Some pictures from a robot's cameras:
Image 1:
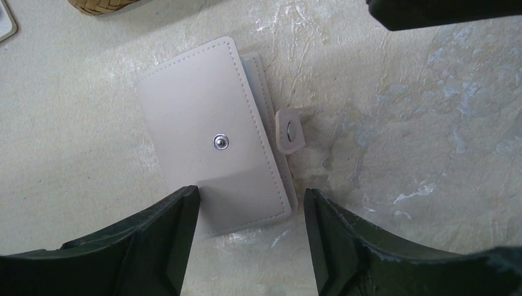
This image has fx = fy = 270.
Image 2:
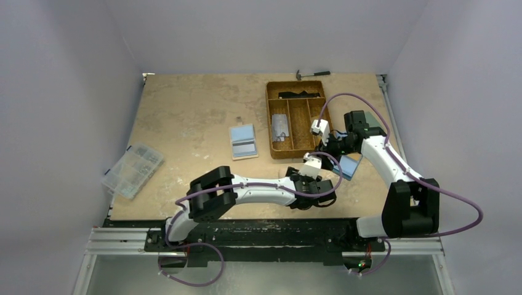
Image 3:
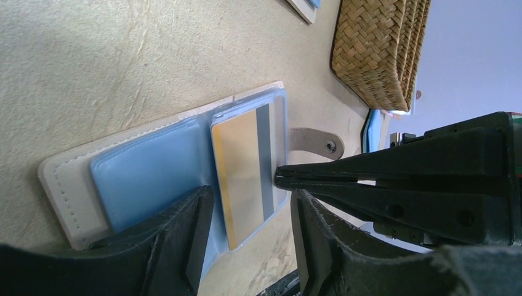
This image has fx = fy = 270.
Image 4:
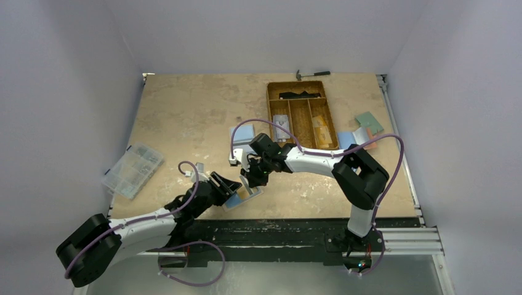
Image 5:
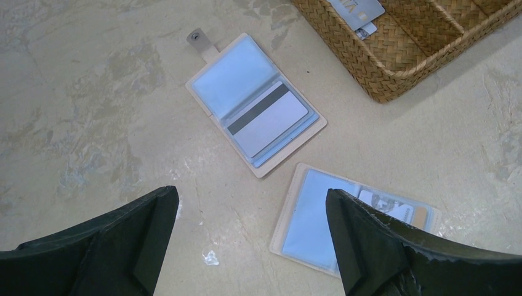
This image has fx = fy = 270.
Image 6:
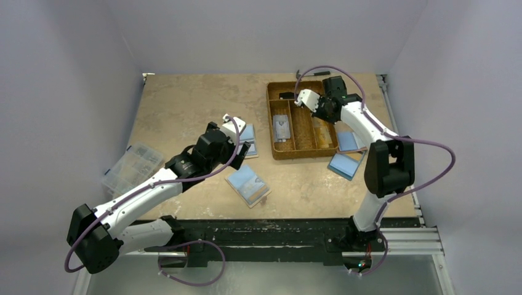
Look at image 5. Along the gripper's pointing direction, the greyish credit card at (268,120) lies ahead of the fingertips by 15.4 centimeters.
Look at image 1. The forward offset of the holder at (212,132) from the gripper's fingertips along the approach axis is 2.5 centimeters.
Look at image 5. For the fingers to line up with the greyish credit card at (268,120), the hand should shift 1.2 centimeters to the right.
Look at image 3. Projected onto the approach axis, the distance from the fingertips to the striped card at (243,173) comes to 1.9 centimeters.
